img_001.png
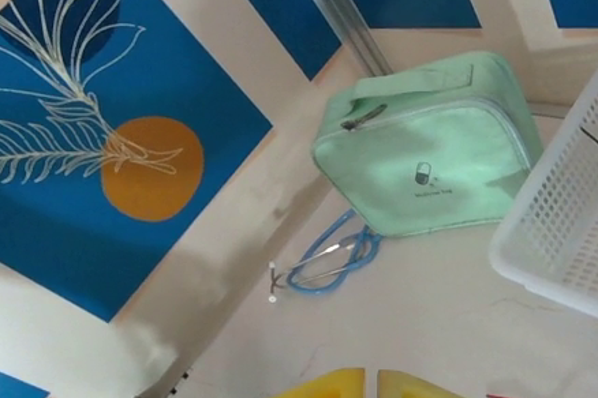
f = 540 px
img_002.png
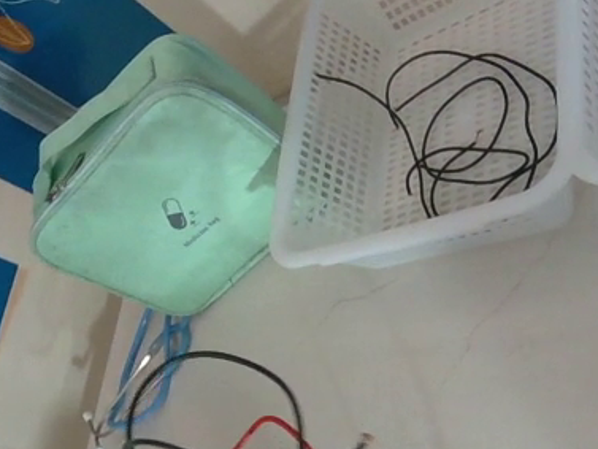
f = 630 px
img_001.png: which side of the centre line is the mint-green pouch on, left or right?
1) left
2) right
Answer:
2)
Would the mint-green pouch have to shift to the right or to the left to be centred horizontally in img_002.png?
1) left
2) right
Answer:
2)
